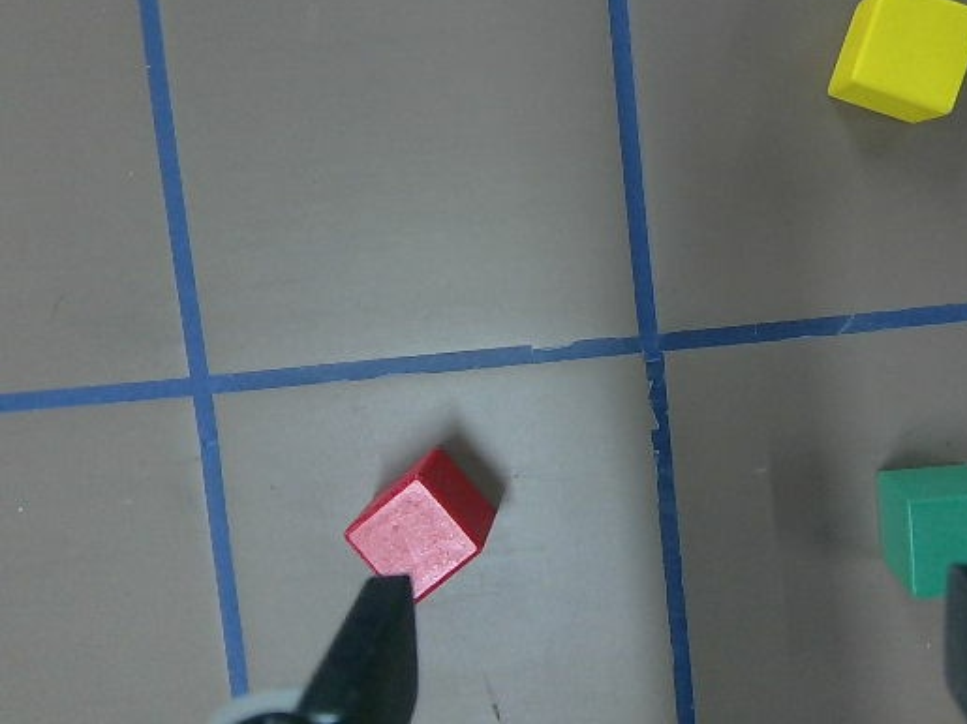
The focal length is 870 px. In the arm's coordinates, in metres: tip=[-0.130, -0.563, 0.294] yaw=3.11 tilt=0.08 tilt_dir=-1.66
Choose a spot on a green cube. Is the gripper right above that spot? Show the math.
Green cube: at (945, 516)
Spot straight below the gripper: (632, 367)
Error right in the picture ≈ 0.147 m
Error up in the picture ≈ -0.068 m
Picture right, in the arm's axes = (cos(yaw), sin(yaw)) = (cos(3.11), sin(3.11)) = (-1.000, 0.032)
Picture up, in the arm's axes = (-sin(yaw), cos(yaw)) = (-0.032, -1.000)
Move = error right × picture right + error up × picture up = 0.147 × (-1.000, 0.032) + (-0.068) × (-0.032, -1.000) = (-0.145, 0.073) m
New position = tip + move = (-0.130, -0.563) + (-0.145, 0.073) = (-0.275, -0.490) m
Distance to move = √((-0.145)² + 0.073²) = 0.162 m
Lined up (within 0.02 m)? 0.162 ≥ 0.02, so no
